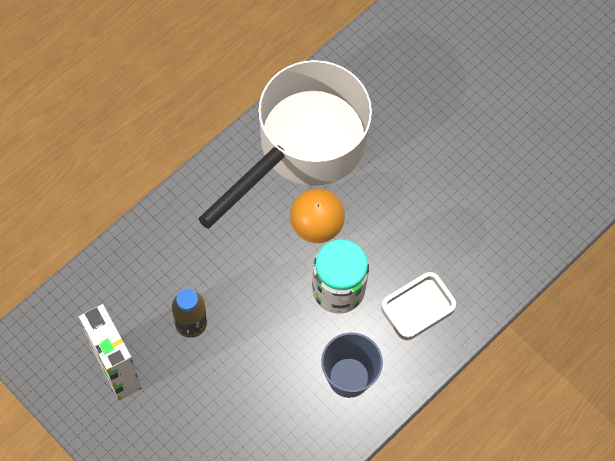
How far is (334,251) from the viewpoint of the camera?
6.714 ft

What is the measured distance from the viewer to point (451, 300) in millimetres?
2126

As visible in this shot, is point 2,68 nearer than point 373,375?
No

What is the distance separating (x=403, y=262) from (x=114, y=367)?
488mm

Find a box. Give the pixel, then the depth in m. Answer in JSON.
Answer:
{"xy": [110, 352], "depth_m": 1.933}

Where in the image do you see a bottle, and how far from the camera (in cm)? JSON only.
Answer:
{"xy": [189, 313], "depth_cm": 203.2}

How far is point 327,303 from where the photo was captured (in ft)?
6.880

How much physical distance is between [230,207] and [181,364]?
24.3 centimetres

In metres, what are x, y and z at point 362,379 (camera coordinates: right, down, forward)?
(0.080, 0.219, 2.092)

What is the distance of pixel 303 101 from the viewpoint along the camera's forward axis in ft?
7.402

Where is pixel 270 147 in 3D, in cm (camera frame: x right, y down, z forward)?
(-5.5, -12.5, 214.8)

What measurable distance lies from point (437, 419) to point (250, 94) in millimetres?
809

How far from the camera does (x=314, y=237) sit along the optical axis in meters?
2.125

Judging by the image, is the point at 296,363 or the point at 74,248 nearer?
the point at 296,363

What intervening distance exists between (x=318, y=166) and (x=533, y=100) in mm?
385

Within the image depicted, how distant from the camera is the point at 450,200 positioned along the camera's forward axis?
2204 millimetres

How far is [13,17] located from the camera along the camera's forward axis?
314.1cm

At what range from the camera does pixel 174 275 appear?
214.9 centimetres

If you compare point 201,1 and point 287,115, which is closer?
point 287,115
